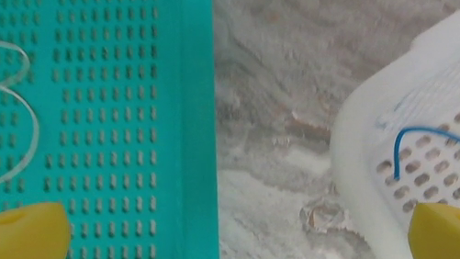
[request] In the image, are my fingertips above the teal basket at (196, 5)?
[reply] no
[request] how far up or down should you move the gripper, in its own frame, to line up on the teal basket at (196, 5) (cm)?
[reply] up by 3.7
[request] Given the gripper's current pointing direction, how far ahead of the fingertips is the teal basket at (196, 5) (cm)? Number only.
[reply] 8.7
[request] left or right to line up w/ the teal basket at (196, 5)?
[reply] left
